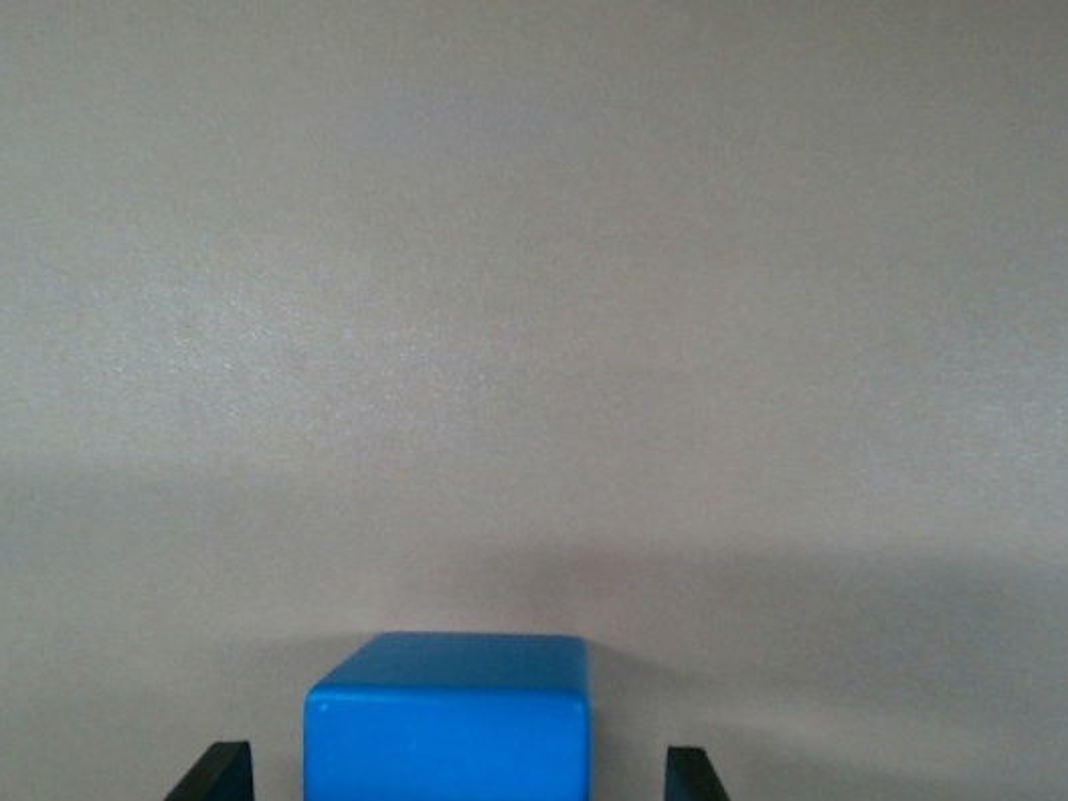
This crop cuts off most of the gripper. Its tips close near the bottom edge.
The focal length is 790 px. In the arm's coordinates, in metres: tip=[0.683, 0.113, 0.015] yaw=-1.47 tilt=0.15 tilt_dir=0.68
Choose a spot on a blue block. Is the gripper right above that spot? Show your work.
Blue block: at (448, 791)
Going straight down, the gripper lands at: (467, 773)
Error right in the image: about 0.001 m
Error up in the image: about 0.006 m, after correcting for the viewing angle (in raw pixels, the point is below the landing spot)
Image right, in the arm's axes = (cos(yaw), sin(yaw)) = (cos(-1.47), sin(-1.47)) = (0.101, -0.995)
Image up, in the arm's axes = (-sin(yaw), cos(yaw)) = (0.995, 0.101)
Move = error right * image right + error up * image up = 0.001 * (0.101, -0.995) + 0.006 * (0.995, 0.101) = (0.006, 0.000) m
Target = tip + move = (0.683, 0.113) + (0.006, 0.000) = (0.689, 0.113) m
Distance to move = sqrt(0.006^2 + 0.000^2) = 0.006 m
Lined up (within 0.02 m)? 0.006 < 0.02, so yes
